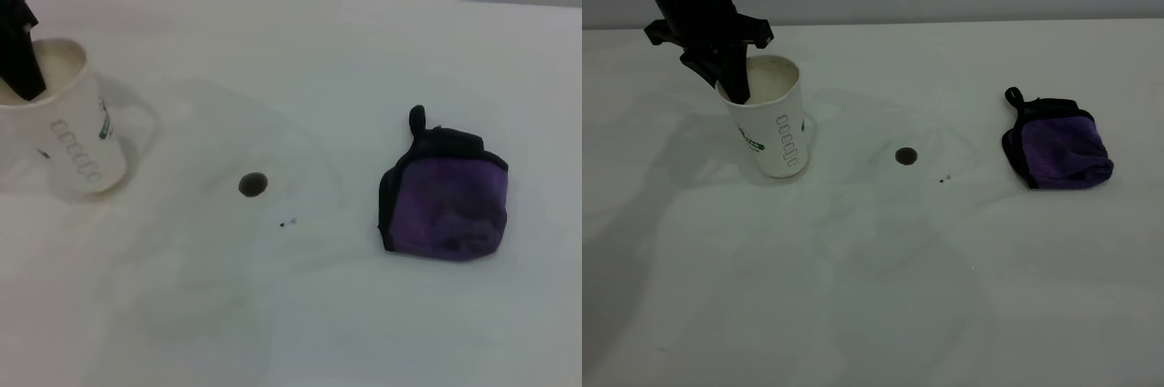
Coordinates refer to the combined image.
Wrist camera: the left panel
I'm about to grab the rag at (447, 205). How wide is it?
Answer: 111 mm
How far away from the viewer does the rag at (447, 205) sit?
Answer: 567 mm
